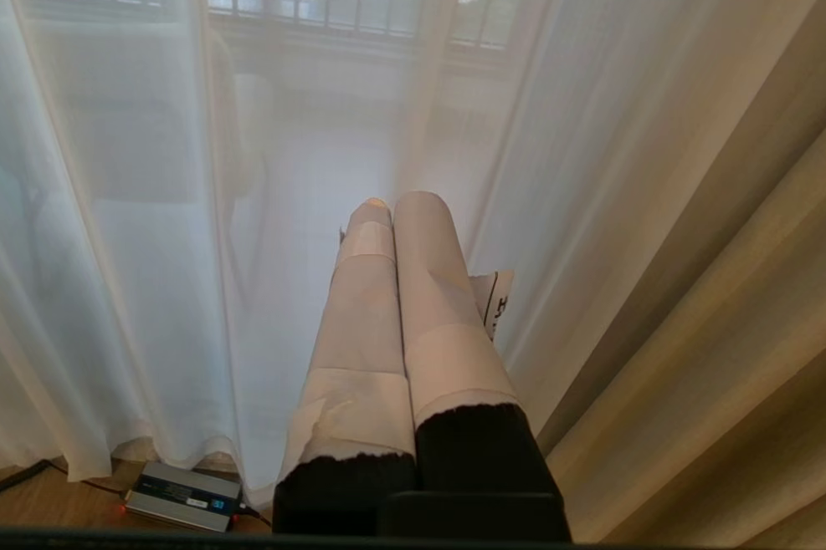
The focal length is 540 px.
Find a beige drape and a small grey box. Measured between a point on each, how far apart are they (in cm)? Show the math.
Beige drape: pixel (774, 282), depth ≈ 47.2 cm
Small grey box: pixel (183, 495), depth ≈ 110.3 cm
Gap in the image plane ≈ 86.2 cm
Depth gap = 110.3 − 47.2 = 63.1 cm
Distance = √(gap in the image plane² + depth gap²) = √(86.2² + 63.1²) = 106.8 cm
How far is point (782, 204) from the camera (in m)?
0.456
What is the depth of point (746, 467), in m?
0.593
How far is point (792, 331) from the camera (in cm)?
46.2
